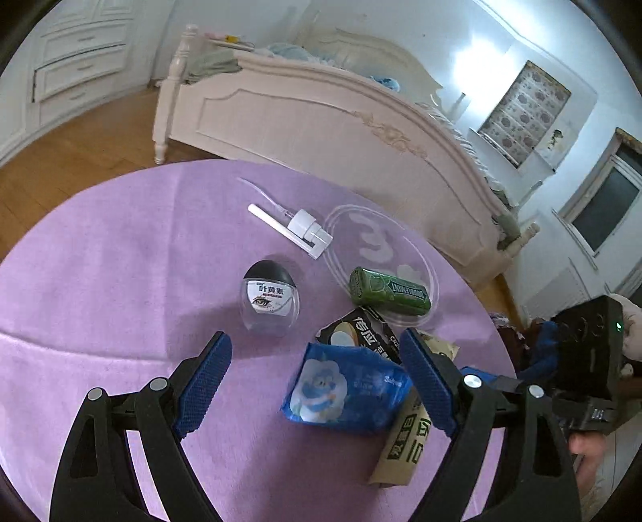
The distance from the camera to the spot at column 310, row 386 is 115 millimeters.
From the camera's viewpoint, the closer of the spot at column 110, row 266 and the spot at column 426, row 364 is the spot at column 426, row 364.
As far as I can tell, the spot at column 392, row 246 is 273 millimeters from the camera.
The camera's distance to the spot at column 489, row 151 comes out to 2090 millimeters.
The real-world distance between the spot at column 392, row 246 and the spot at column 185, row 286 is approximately 218 millimeters.
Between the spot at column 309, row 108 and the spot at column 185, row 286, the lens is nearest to the spot at column 185, row 286.
